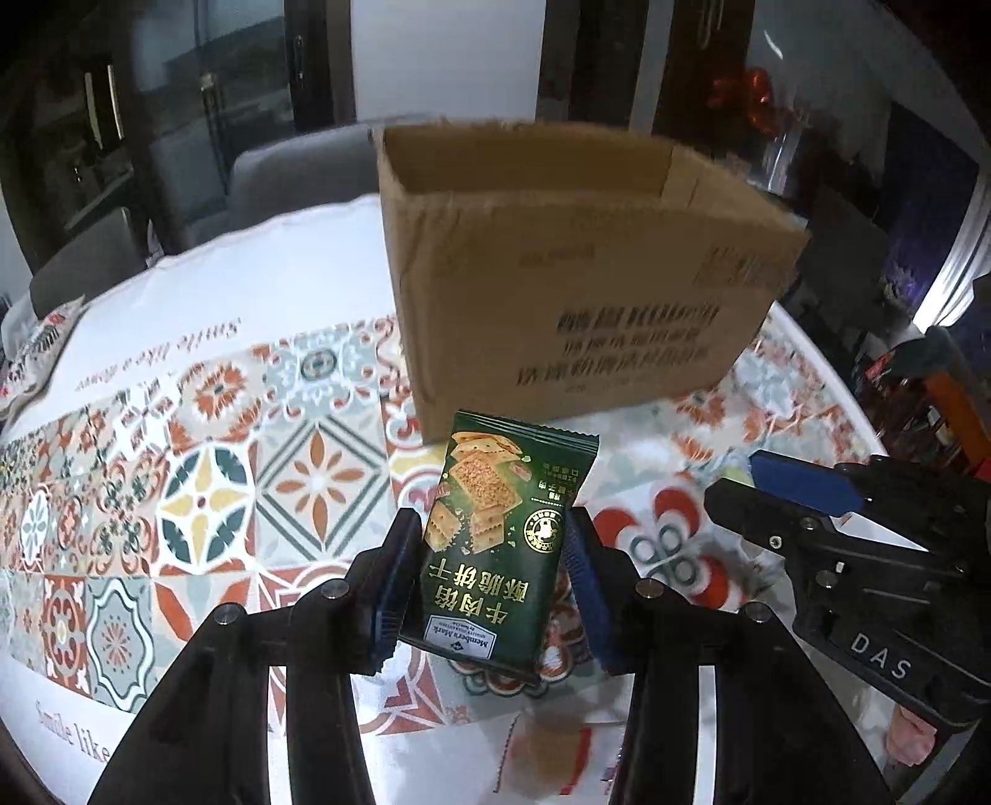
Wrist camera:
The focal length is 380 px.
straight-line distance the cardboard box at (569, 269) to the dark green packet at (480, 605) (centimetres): 12
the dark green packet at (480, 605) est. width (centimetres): 4
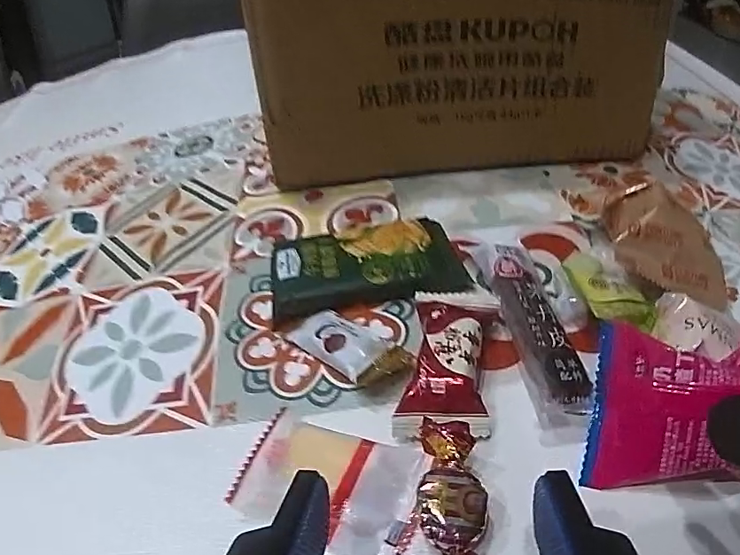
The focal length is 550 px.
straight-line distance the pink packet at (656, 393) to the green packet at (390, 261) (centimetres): 13
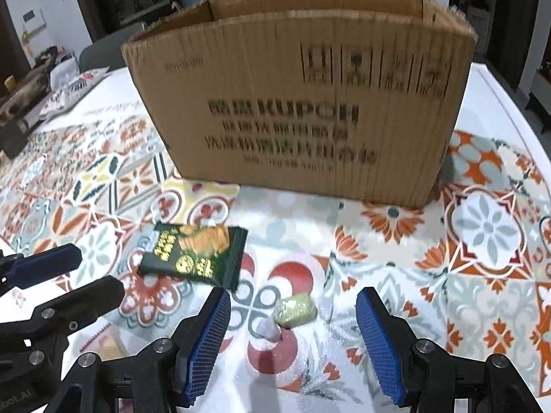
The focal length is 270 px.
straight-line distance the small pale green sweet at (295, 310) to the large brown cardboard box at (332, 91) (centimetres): 14
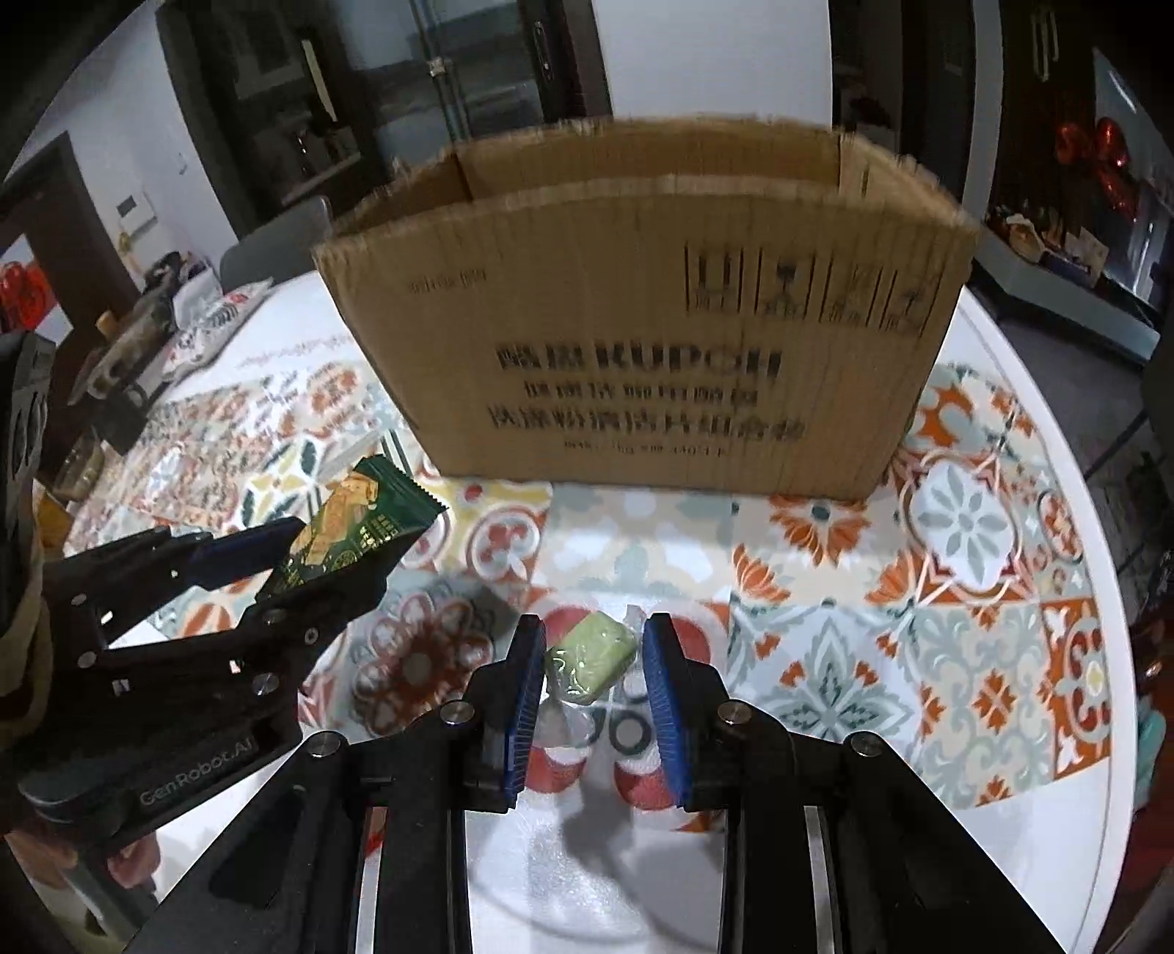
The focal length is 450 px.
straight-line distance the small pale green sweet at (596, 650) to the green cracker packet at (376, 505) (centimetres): 9
